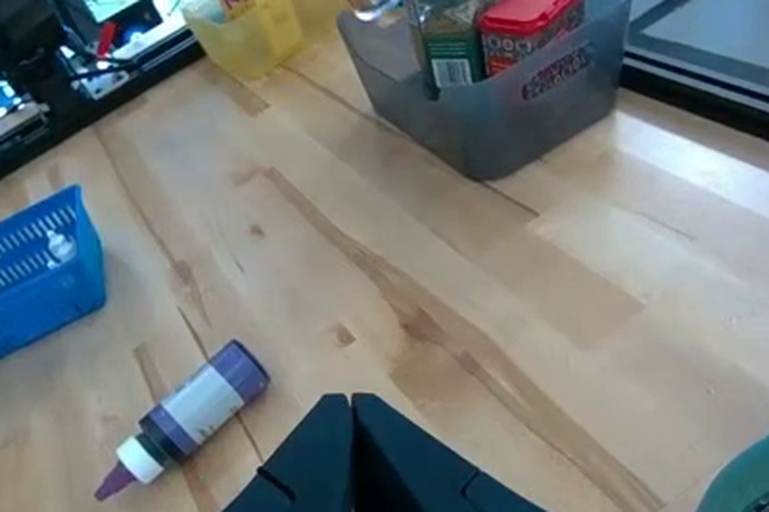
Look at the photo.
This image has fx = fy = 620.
To pick up the purple-capped bottle, how wide is it across?
about 3.4 centimetres
how big is the purple-capped bottle lengthwise
about 12.0 centimetres
In three-dimensional space, how far apart are the purple-capped bottle at (231, 380) and the grey bin at (493, 121)?
about 23.3 centimetres
